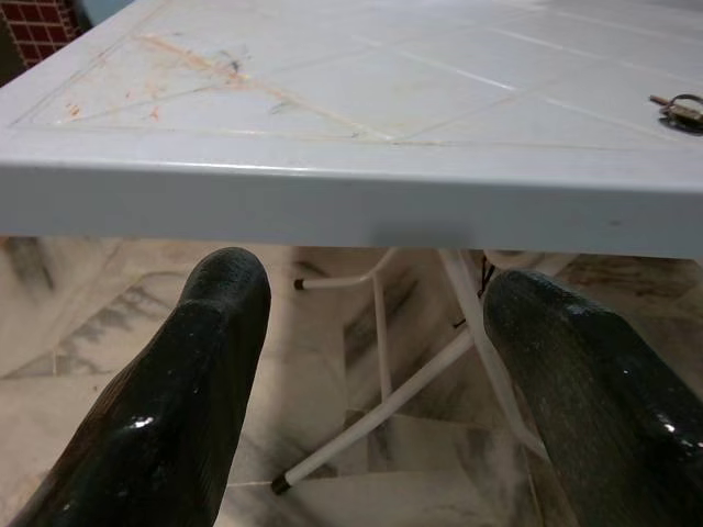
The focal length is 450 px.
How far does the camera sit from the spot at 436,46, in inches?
13.1in

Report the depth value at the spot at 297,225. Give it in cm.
20.6cm

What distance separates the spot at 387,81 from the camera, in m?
0.274m

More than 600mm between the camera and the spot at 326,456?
Yes

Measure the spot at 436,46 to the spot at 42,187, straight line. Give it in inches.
10.8in

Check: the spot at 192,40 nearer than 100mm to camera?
No

